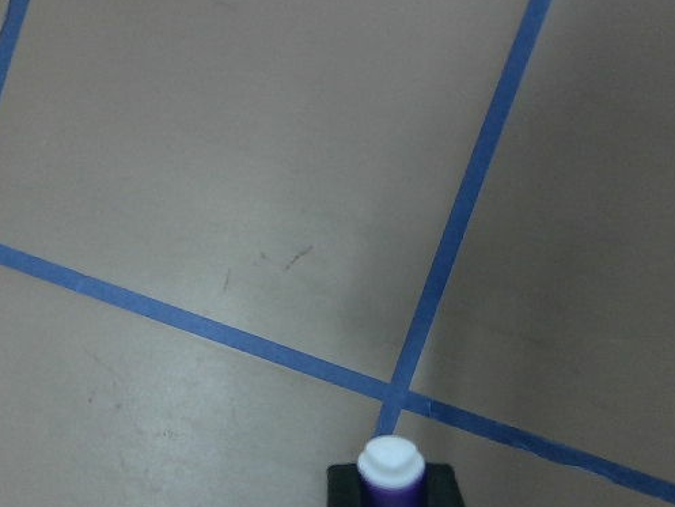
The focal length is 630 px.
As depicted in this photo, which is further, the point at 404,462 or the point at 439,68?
the point at 439,68

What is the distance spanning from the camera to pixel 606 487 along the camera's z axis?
319mm

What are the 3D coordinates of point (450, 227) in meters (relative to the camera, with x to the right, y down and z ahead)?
(0.056, -0.013, 0.315)

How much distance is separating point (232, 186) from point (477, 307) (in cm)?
13.7

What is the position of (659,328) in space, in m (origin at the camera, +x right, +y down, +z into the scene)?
(0.162, 0.038, 0.315)

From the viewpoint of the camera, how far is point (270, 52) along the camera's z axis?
31.4cm

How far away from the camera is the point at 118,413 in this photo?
0.325 metres

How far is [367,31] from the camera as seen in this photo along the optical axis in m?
0.312

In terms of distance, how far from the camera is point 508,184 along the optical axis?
31.3 centimetres

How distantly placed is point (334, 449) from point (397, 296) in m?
0.086

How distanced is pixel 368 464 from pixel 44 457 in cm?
25.0

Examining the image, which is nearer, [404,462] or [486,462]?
[404,462]

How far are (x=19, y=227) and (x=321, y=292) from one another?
0.157 meters

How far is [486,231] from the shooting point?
0.315m

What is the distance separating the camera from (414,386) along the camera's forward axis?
32.0cm

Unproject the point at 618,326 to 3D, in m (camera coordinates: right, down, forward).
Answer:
(0.141, 0.037, 0.315)

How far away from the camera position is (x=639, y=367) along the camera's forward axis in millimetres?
316

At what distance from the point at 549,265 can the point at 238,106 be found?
174 mm

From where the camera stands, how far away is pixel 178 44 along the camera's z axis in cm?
31.5

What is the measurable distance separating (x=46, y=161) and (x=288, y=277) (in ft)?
0.444

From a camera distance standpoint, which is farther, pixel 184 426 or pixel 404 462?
pixel 184 426
